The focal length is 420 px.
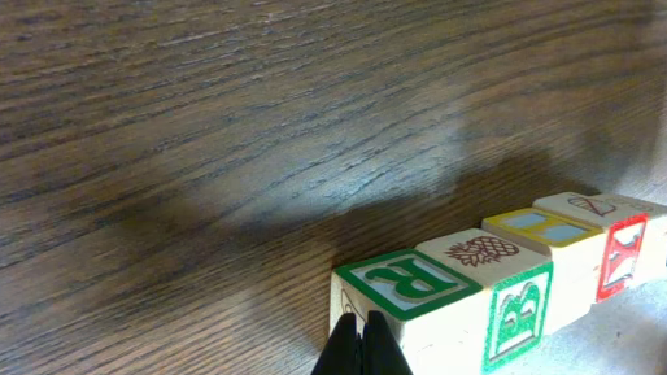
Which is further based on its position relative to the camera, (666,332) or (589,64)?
(666,332)

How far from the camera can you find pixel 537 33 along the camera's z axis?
0.455 feet

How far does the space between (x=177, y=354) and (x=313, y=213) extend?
46 mm

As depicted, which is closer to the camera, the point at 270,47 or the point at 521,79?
the point at 270,47

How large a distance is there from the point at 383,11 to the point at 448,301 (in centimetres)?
7.4

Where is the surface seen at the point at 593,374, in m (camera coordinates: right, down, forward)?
(0.152, 0.109, 0.233)

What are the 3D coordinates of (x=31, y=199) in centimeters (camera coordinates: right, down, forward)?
(-5.4, 0.2, 7.9)

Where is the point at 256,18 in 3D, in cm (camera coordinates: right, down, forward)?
(-1.6, -3.6, 9.1)

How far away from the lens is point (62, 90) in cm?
7.7

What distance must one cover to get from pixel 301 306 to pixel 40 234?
0.061m

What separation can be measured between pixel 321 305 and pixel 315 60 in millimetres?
66

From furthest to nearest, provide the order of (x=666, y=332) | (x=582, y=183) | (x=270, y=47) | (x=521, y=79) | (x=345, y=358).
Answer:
1. (x=666, y=332)
2. (x=582, y=183)
3. (x=521, y=79)
4. (x=270, y=47)
5. (x=345, y=358)

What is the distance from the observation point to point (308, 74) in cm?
10.0

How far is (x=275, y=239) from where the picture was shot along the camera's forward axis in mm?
106

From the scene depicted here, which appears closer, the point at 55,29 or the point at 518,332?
the point at 55,29

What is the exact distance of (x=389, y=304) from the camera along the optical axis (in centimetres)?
9.7

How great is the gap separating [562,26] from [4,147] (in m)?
0.163

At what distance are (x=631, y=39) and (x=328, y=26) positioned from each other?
0.493 ft

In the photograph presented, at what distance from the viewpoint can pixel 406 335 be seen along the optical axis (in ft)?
0.297

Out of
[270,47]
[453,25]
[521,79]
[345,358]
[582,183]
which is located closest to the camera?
[345,358]

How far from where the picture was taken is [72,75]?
7.8cm

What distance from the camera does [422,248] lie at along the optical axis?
0.128 m

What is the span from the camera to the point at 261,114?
0.317 ft
